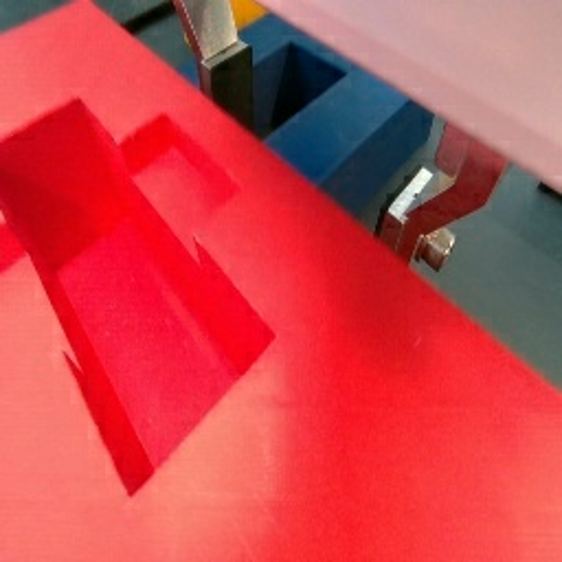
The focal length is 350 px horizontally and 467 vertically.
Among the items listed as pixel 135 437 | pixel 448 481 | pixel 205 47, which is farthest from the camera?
pixel 205 47

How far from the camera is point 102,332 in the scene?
0.127m

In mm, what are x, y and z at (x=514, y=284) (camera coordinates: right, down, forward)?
(96, 0, 135)

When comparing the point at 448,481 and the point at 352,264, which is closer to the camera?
the point at 448,481

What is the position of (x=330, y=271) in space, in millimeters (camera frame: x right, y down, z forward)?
(12, -2, 76)

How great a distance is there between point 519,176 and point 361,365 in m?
0.150

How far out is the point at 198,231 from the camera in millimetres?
85

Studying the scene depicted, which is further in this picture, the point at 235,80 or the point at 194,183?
the point at 235,80

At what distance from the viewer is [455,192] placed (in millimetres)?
86

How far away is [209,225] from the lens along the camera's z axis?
0.281ft

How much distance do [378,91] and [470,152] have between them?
0.083 meters

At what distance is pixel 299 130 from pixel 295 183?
5.9cm

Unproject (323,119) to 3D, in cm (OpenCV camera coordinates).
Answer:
(2.1, -5.2, 14.4)

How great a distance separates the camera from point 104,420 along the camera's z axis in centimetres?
7.1

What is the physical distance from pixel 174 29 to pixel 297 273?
0.253 m

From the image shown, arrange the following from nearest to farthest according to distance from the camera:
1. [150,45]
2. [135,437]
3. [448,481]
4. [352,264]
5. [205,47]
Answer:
[448,481] < [352,264] < [135,437] < [205,47] < [150,45]

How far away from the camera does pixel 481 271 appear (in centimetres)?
14.0

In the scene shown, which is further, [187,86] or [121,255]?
[121,255]

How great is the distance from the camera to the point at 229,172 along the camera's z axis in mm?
95

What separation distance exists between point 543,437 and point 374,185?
11.5 cm

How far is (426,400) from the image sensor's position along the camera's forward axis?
0.201ft

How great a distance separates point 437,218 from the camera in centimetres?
9.2
